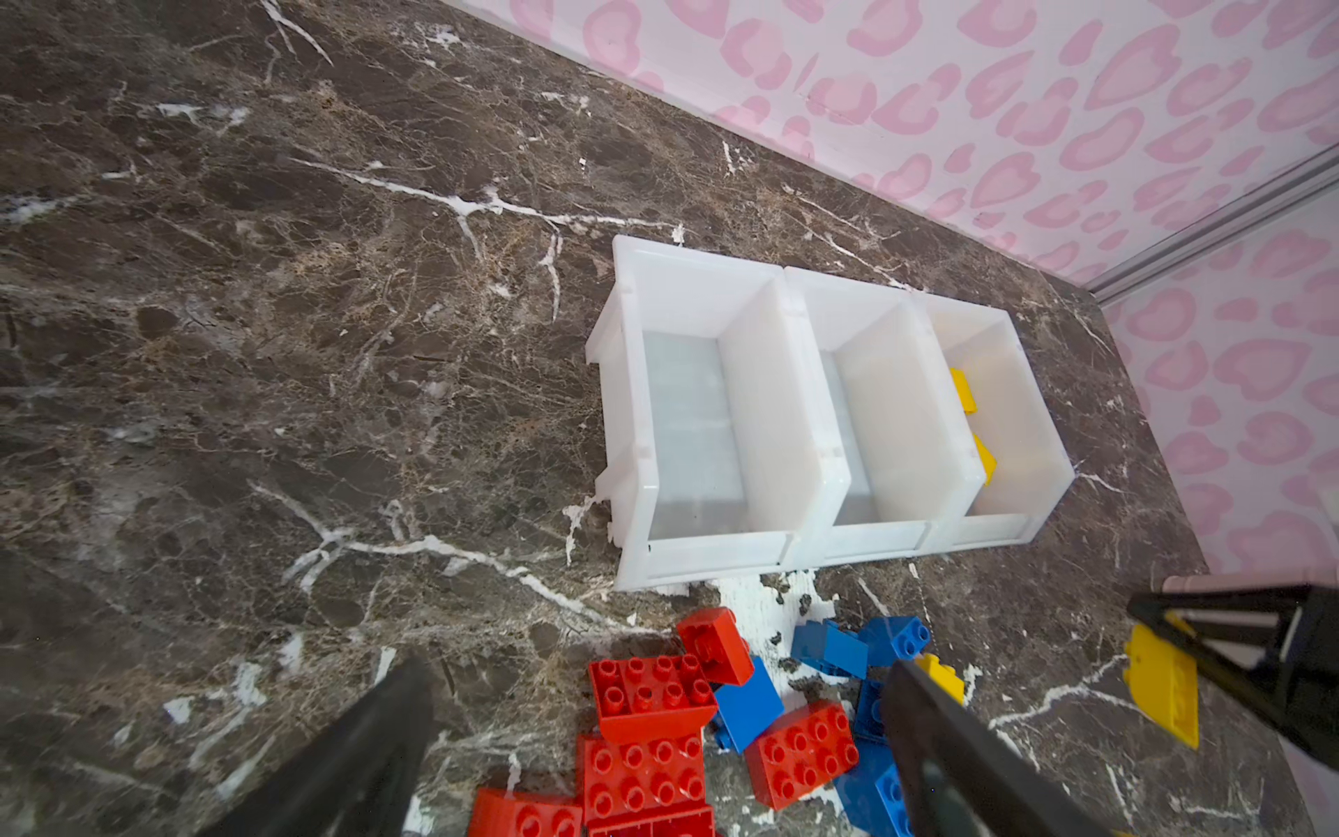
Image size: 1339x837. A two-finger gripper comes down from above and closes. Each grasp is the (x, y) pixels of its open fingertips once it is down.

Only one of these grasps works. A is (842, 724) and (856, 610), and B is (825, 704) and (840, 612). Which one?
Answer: B

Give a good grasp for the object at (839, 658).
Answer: [[814, 688], [824, 611]]

